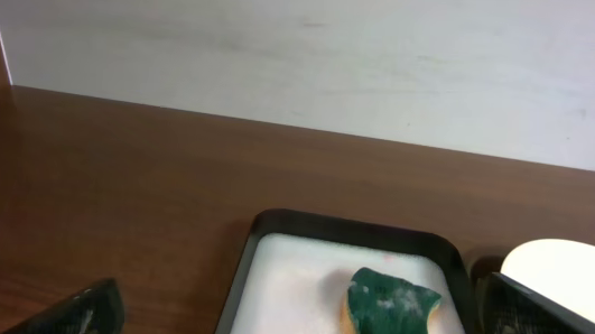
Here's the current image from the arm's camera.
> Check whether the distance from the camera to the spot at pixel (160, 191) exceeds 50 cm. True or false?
false
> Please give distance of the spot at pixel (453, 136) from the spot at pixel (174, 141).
42.4 cm
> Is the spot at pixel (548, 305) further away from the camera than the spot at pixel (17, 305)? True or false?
false
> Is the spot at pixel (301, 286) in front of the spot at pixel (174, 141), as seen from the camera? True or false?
true
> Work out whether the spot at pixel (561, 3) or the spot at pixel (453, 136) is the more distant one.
the spot at pixel (453, 136)
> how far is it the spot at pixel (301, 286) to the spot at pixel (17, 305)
21.2 cm
